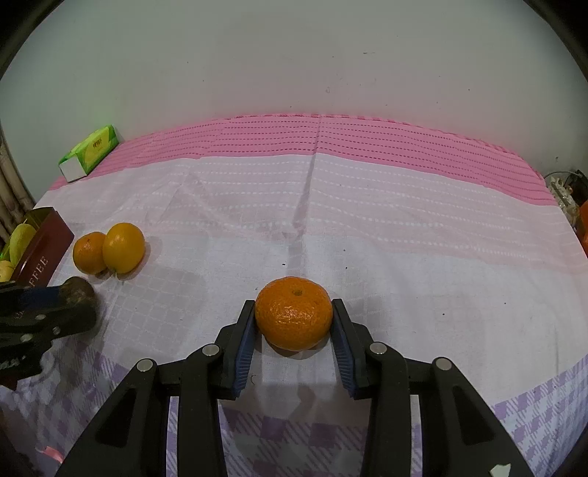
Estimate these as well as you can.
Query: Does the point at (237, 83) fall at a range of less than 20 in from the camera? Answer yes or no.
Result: Yes.
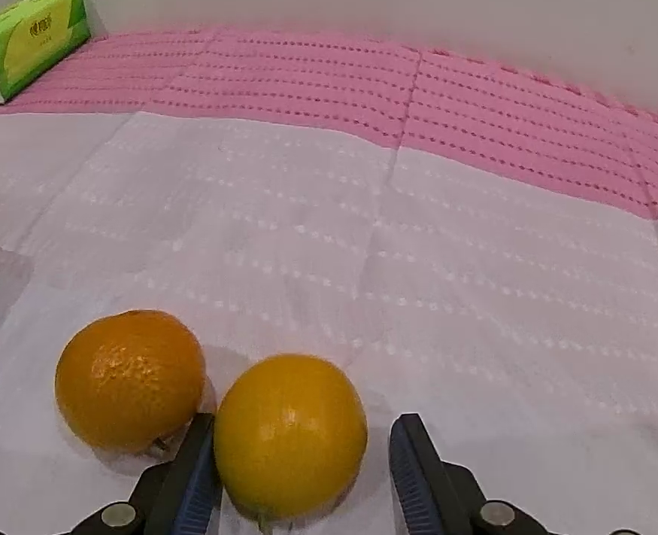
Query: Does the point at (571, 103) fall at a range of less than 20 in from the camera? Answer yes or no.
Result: Yes.
